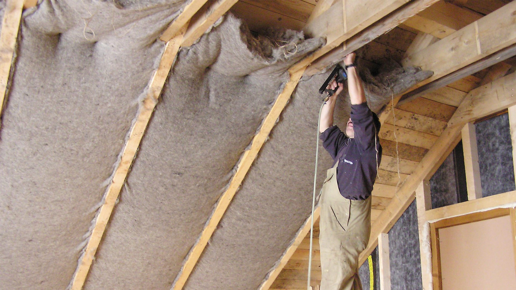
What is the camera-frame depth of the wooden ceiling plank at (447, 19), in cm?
216.8
